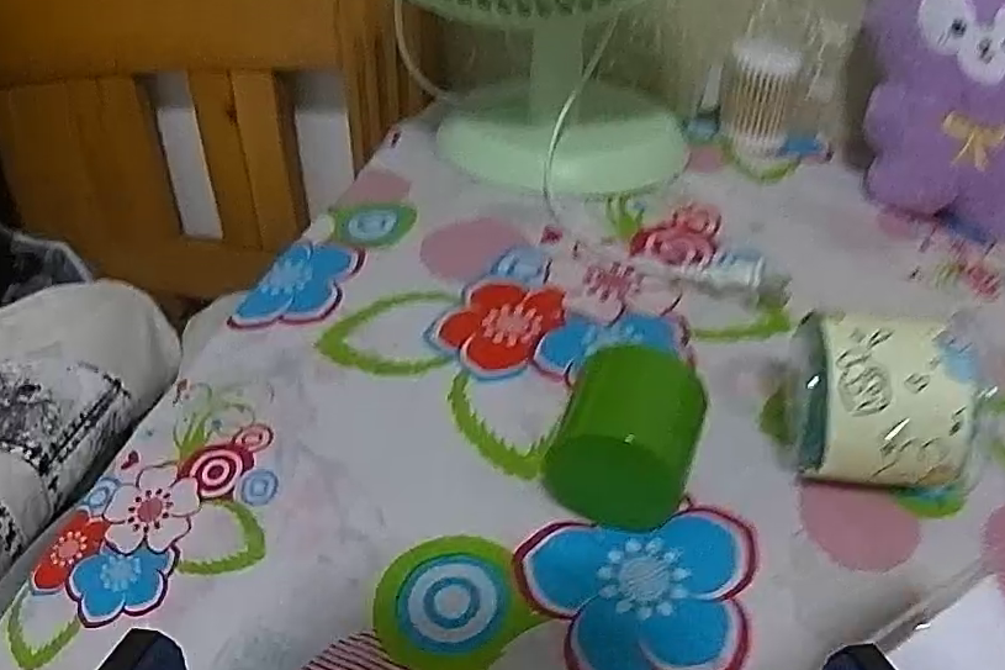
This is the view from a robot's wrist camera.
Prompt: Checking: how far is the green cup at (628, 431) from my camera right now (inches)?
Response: 10

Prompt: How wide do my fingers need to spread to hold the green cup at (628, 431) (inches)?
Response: 2

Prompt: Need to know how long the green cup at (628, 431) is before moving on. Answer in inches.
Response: 3

